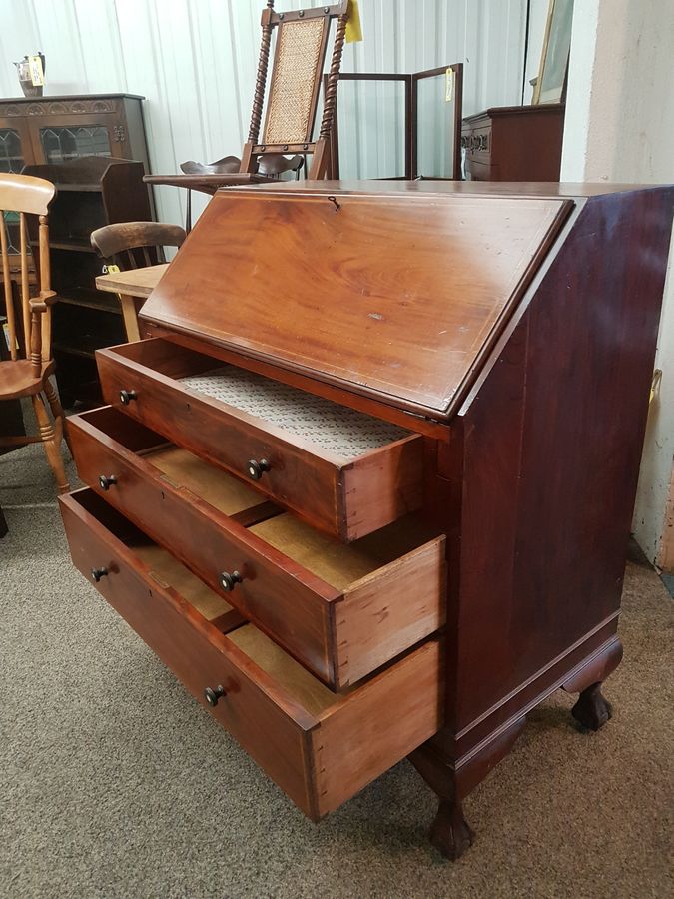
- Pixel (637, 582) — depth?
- 2.59 m
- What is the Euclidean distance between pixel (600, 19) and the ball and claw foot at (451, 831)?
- 1.81 m
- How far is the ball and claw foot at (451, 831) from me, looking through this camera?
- 1.80 m
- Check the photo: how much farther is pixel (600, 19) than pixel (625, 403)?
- 0.46 m
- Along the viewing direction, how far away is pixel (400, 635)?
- 1.55 m
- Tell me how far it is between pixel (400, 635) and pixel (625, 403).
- 0.61 m
